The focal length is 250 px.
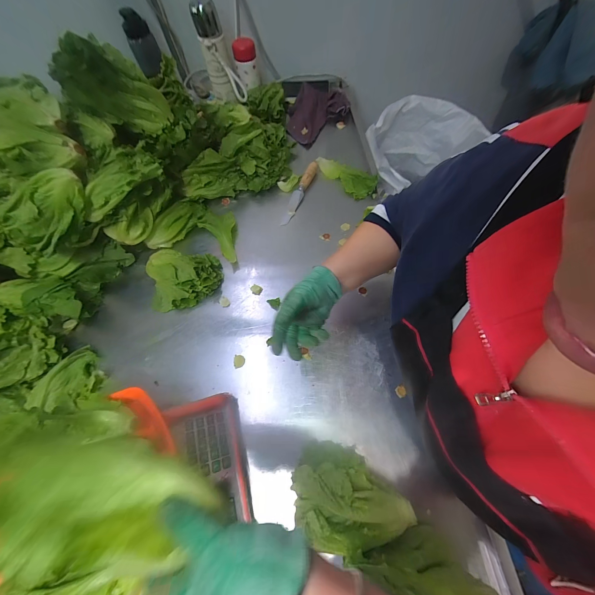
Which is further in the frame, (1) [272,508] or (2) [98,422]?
(1) [272,508]

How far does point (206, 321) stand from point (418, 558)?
0.486 metres

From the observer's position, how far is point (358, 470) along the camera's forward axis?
0.370 m

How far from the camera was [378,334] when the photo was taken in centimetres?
50.6

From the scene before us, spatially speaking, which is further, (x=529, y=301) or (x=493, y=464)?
(x=493, y=464)

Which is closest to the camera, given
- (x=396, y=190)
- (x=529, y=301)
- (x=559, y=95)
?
(x=529, y=301)

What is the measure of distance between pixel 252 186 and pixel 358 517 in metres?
0.711

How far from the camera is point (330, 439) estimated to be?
0.431 metres

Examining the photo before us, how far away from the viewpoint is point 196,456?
1.228 feet

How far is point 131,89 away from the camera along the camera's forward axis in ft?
1.639

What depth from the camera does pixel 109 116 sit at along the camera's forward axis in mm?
511

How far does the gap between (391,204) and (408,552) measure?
475 mm

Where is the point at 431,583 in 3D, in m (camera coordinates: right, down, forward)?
(0.150, 0.321, 0.284)

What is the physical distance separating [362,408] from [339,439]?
6.6cm

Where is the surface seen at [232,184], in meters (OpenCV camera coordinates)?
(-0.175, -0.302, 0.675)

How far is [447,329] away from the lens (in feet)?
0.846

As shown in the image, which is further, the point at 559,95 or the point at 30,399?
the point at 559,95

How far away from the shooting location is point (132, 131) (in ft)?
1.774

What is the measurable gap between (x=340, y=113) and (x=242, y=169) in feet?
1.387

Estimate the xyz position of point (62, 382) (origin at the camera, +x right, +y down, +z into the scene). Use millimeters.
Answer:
(-437, 157, 470)

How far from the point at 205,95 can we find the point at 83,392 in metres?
0.980

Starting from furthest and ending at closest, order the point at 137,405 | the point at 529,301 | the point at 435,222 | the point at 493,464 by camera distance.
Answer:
the point at 137,405 > the point at 435,222 > the point at 493,464 > the point at 529,301

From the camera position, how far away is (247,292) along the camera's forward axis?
55.7 centimetres
